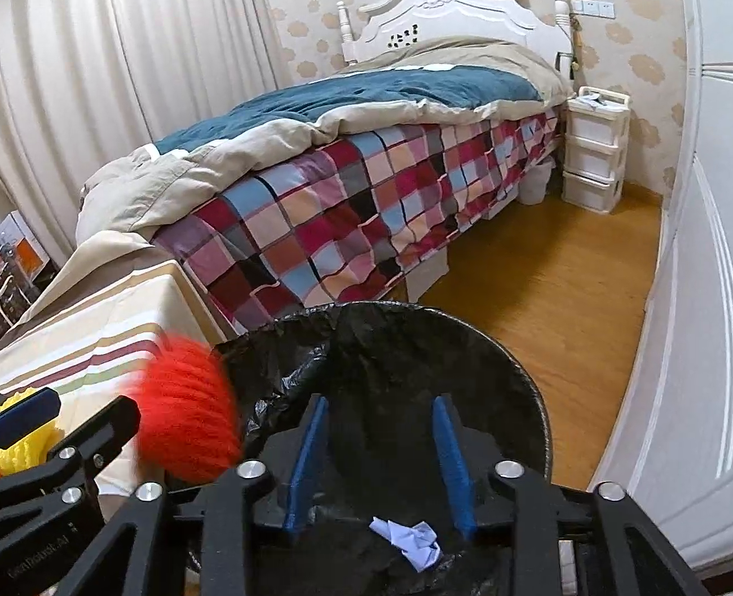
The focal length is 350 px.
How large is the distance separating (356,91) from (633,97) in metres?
1.481

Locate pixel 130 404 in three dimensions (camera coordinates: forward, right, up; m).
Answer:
(0.118, -0.101, -0.043)

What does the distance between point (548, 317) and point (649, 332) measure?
0.334 m

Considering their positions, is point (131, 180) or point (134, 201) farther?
point (131, 180)

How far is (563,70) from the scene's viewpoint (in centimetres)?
126.6

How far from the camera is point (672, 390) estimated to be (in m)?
0.327

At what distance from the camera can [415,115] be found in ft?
2.158

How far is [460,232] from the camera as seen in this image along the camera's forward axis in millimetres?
940

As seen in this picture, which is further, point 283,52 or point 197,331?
point 283,52

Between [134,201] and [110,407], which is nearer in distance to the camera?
[110,407]

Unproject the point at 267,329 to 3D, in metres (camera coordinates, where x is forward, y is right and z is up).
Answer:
(0.302, -0.089, -0.028)

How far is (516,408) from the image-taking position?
0.222 meters

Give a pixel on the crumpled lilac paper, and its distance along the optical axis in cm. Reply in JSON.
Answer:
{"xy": [409, 535], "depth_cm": 23.2}

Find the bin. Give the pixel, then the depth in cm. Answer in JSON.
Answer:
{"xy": [494, 349], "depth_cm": 25.0}

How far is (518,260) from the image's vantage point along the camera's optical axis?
1197 mm

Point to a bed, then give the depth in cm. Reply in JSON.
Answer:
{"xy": [353, 180], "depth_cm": 62.8}

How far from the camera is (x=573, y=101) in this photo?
1.141 m

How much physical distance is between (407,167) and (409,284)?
427 millimetres

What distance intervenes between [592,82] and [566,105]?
36.3cm

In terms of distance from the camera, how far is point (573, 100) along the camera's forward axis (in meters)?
1.146
